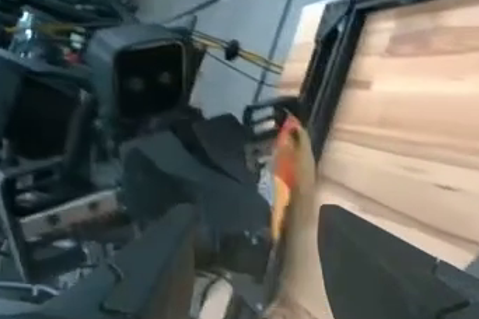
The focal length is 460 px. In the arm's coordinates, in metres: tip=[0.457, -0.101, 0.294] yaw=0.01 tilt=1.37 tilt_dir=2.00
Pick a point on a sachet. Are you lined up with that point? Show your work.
Sachet: at (285, 178)
Spot straight below the gripper: right of the image
Error right in the image ≈ -0.025 m
Error up in the image ≈ 0.041 m
Image right, in the arm's axes = (cos(yaw), sin(yaw)) = (cos(0.01), sin(0.01)) = (1.000, 0.010)
Image up, in the arm's axes = (-sin(yaw), cos(yaw)) = (-0.010, 1.000)
Move = error right × image right + error up × image up = -0.025 × (1.000, 0.010) + 0.041 × (-0.010, 1.000) = (-0.025, 0.041) m
New position = tip + move = (0.457, -0.101) + (-0.025, 0.041) = (0.432, -0.060) m
Length of the move = √((-0.025)² + 0.041²) = 0.048 m
Lined up (within 0.02 m)? 0.048 ≥ 0.02, so no
